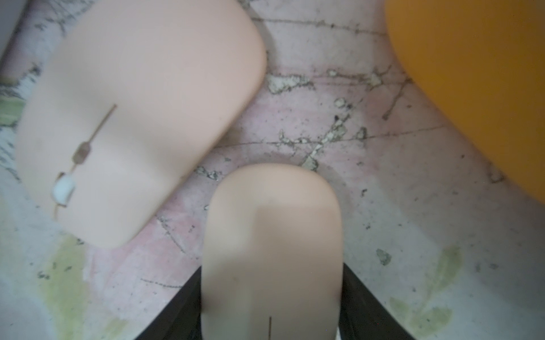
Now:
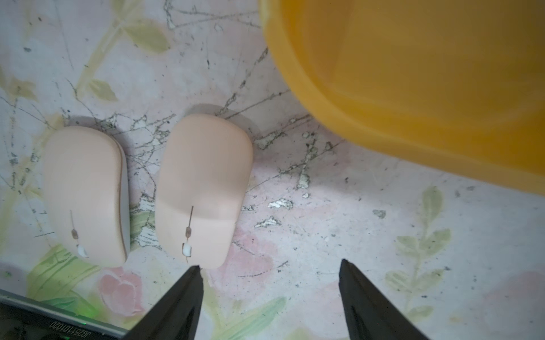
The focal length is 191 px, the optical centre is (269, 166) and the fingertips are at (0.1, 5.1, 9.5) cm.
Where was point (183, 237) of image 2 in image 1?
[67, 160]
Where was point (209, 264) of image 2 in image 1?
[98, 238]
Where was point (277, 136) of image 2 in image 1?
[302, 84]
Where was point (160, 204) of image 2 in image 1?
[49, 75]
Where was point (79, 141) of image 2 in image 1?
out of view
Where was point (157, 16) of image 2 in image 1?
out of view
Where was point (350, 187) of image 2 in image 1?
[363, 205]
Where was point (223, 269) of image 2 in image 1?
[120, 257]
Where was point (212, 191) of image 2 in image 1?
[162, 109]
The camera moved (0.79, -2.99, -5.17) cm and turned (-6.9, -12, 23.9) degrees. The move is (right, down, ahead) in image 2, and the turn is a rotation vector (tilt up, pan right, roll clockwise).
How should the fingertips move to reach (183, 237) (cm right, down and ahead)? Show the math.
Match in image 1: (67, 160)
Lens distortion: small
Without the rotation = (67, 160) rotated by (6.9, 12, -23.9) degrees = (146, 201)
Shift in x = 146 - 183 = -37 px
Pixels from centre = 146 - 269 = -123 px
Depth = (focal length * move right - pixels from centre * move ahead) / shift = (191 * 0.79 - (-123) * (-5.17)) / (-37) = (150.89 - 635.91) / (-37) = -485.02 / (-37) = 13.1 cm
Right of the camera ~ -5.9 cm
Down from the camera ~ 4.5 cm
Offset = (right, down, depth) - fingertips = (-5.9, 4.5, 13.1) - (0.1, 5.1, 9.5) = (-6.0, -0.6, 3.6) cm
Between the fingers? no
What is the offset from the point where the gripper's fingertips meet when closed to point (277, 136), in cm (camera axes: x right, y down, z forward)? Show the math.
Match in image 1: (302, 84)
Lens distortion: small
Without the rotation = (302, 84) rotated by (6.9, 12, -23.9) degrees = (302, 36)
Shift in y = 36 - 136 = -100 px
Pixels from centre = 36 - 166 = -130 px
Depth = (focal length * move down - pixels from centre * move ahead) / shift = (191 * (-2.99) - (-130) * (-5.17)) / (-100) = (-571.09 - 672.1) / (-100) = -1243.19 / (-100) = 12.4 cm
Right of the camera = (x - centre x) * depth / focal length = (277 - 269) * 12.4 / 191 = 0.5 cm
Down from the camera = (y - centre y) * depth / focal length = (136 - 166) * 12.4 / 191 = -1.9 cm
Offset = (right, down, depth) - fingertips = (0.5, -1.9, 12.4) - (0.1, 5.1, 9.5) = (0.4, -7.0, 2.9) cm
Between the fingers? no
